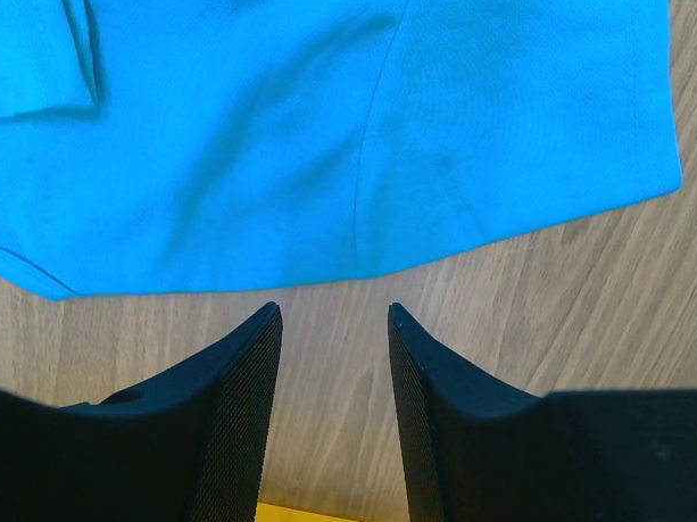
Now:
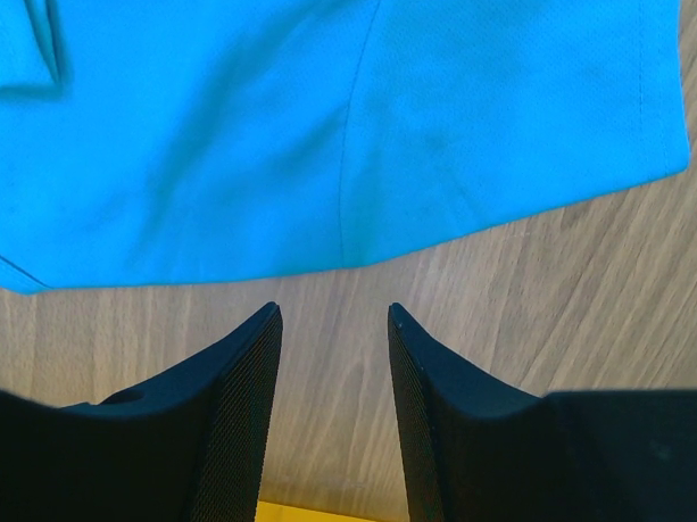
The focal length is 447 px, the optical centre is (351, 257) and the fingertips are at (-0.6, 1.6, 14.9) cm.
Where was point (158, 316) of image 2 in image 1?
[179, 323]
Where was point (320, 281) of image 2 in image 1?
[333, 291]
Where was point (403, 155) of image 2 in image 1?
[414, 174]
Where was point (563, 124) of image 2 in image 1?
[563, 146]
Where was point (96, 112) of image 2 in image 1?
[129, 131]
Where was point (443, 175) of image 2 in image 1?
[451, 192]
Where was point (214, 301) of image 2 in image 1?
[232, 310]
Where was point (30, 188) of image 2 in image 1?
[64, 201]
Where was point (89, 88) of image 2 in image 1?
[124, 109]
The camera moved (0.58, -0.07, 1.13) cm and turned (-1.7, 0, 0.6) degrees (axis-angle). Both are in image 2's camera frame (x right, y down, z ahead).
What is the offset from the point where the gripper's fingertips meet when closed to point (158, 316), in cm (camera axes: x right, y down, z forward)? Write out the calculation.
Same point in image 1: (179, 323)
Lens distortion: small
Corrected for the turn = (179, 323) rotated by (1.7, 0, -0.6) degrees = (180, 311)
Shift in x = 180 - 158 = 22 px
Pixels from centre = 180 - 351 = -171 px
Depth = (focal length × move right - pixels from centre × move ahead) / shift = (447 × 0.58 - (-171) × 1.13) / 22 = (259.26 - (-193.23)) / 22 = 452.49 / 22 = 20.6 cm
Right of the camera = (x - centre x) × depth / focal length = (158 - 351) × 20.6 / 447 = -8.9 cm
Down from the camera = (y - centre y) × depth / focal length = (316 - 257) × 20.6 / 447 = 2.7 cm
From the fingertips = (right, down, depth) - fingertips = (-8.9, 2.7, 20.6) - (-0.6, 1.6, 14.9) = (-8.3, 1.1, 5.7) cm
Is that point where the fingertips would close? no
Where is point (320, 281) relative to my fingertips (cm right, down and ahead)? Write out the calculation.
Same point in image 1: (333, 291)
Lens distortion: small, but there's too little parallax to triangulate reliably
Depth ≈ 19.5 cm
Right of the camera = (x - centre x) × depth / focal length = (320 - 351) × 19.5 / 447 = -1.4 cm
Down from the camera = (y - centre y) × depth / focal length = (281 - 257) × 19.5 / 447 = 1.0 cm
From the fingertips = (right, down, depth) - fingertips = (-1.4, 1.0, 19.5) - (-0.6, 1.6, 14.9) = (-0.8, -0.6, 4.6) cm
Is that point where the fingertips would close? no
